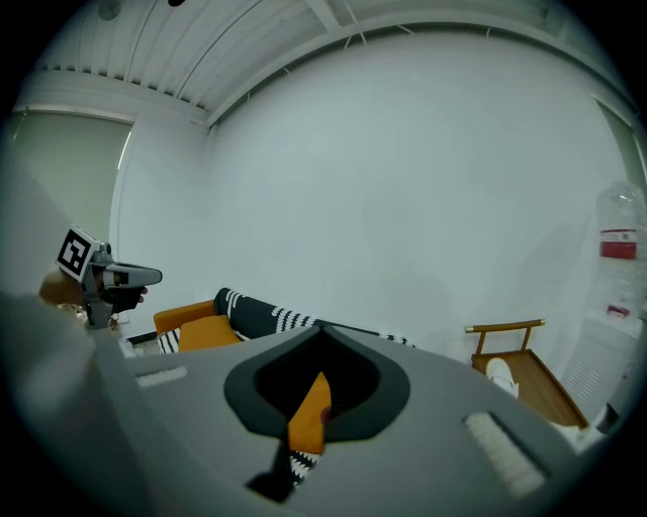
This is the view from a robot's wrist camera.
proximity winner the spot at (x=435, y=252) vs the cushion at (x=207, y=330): spot at (x=435, y=252)
